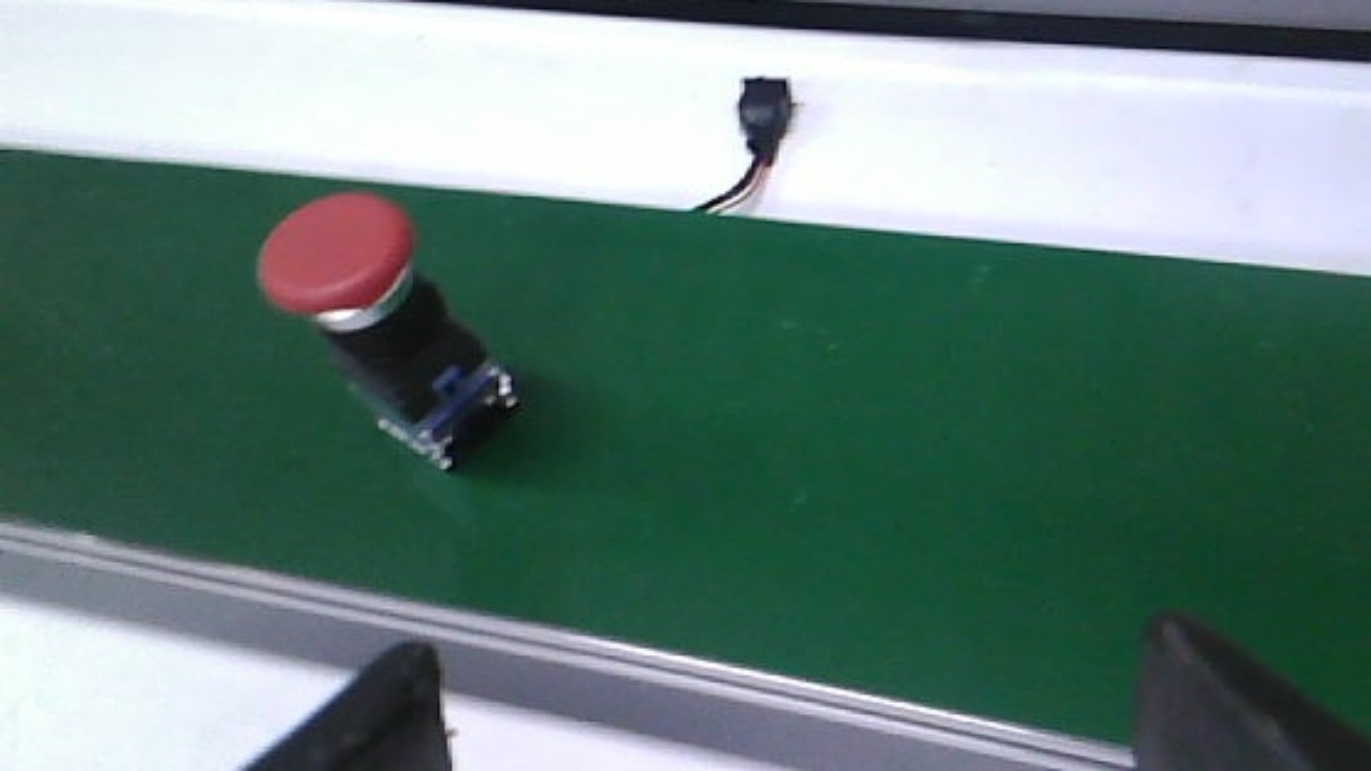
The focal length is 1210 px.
How wide does the red button near (340,249) measure? -> Approx. 3.6cm.
Give me the range from the camera to the green conveyor belt near (902,467). -> Approx. 32.0cm.
